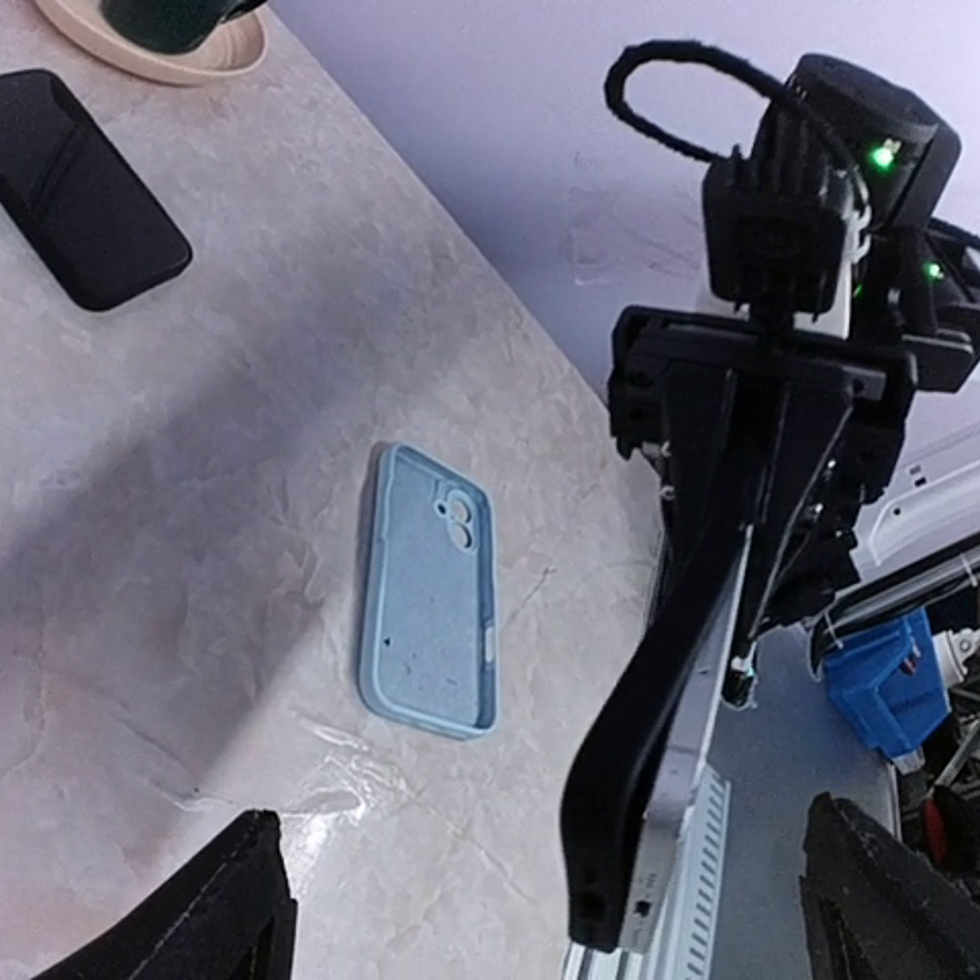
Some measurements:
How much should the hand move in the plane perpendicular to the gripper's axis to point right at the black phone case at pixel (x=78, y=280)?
Left 19.6 cm / up 5.5 cm
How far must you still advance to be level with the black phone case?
20.9 cm
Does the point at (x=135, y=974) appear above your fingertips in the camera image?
No
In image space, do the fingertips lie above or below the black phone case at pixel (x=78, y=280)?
Below
